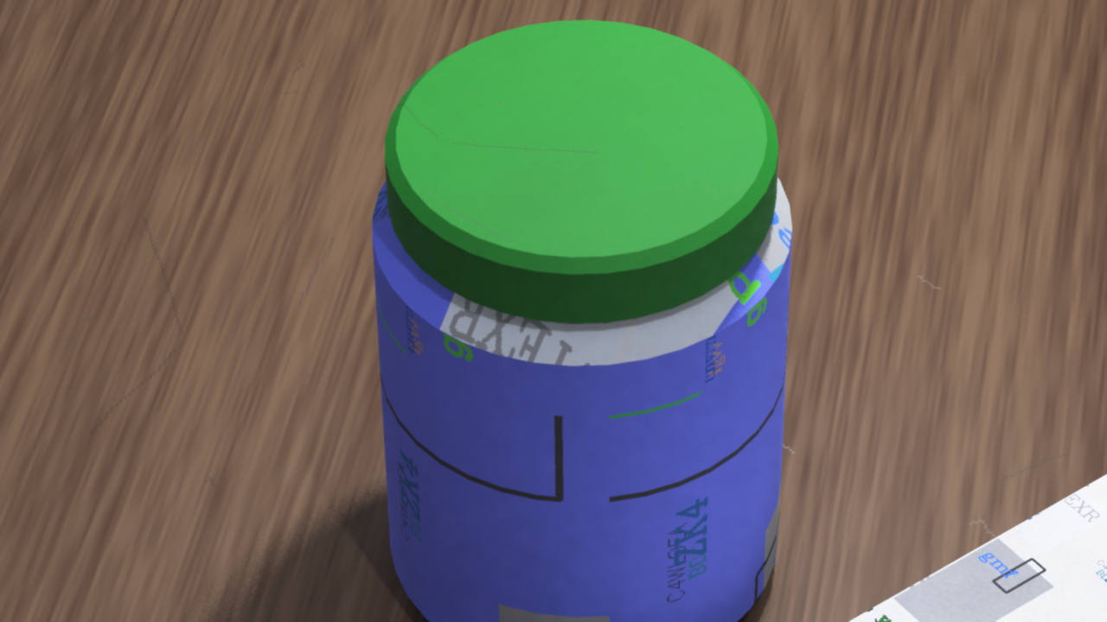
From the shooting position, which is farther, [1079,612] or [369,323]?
[369,323]

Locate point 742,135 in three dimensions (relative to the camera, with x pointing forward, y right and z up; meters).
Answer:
(0.625, 0.032, 0.030)

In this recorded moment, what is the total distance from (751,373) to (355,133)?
18.1 cm

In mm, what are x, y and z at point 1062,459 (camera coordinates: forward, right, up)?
(713, 100, -29)

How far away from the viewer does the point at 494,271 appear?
1.987ft

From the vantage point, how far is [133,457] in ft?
2.35

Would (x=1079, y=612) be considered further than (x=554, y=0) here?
No

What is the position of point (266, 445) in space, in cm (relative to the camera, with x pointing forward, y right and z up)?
(71.8, -5.6, -2.6)

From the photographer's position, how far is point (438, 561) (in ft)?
2.17

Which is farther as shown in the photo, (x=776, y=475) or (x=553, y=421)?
(x=776, y=475)

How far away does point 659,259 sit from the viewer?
0.60 metres

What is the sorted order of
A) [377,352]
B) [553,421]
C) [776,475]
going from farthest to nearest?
[377,352]
[776,475]
[553,421]

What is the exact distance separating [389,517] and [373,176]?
119 mm

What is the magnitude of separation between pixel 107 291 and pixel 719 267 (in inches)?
7.23

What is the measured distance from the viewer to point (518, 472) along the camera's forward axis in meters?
0.63

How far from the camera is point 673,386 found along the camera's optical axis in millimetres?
619

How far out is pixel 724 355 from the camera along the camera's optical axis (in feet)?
2.04

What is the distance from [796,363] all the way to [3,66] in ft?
0.65

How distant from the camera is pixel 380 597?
68.7cm

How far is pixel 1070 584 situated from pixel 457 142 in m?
0.15

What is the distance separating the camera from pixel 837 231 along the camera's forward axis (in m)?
0.76

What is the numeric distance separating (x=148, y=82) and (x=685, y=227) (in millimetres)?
228

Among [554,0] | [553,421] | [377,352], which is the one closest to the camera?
[553,421]
